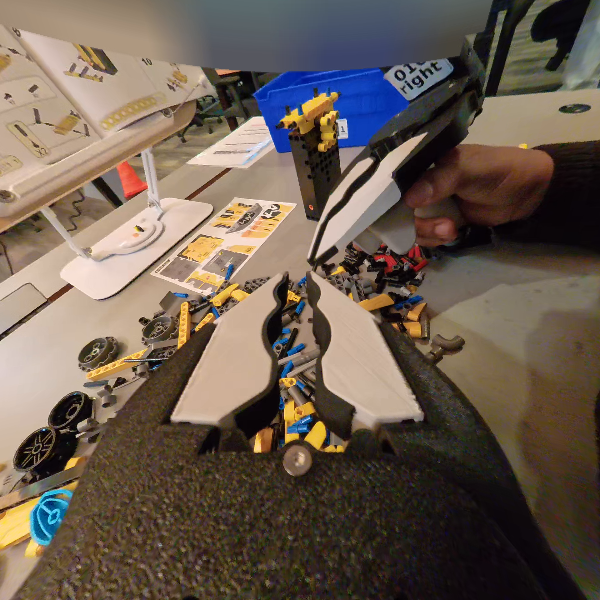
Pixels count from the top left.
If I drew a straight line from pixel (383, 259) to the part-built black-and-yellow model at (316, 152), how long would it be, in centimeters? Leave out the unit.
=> 14.0
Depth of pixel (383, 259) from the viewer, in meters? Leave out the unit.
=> 0.258
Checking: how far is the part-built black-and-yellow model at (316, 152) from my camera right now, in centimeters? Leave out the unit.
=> 27.7
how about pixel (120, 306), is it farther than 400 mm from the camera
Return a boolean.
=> False
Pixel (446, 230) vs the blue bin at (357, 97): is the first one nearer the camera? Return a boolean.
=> True
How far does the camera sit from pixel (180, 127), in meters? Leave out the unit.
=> 0.338
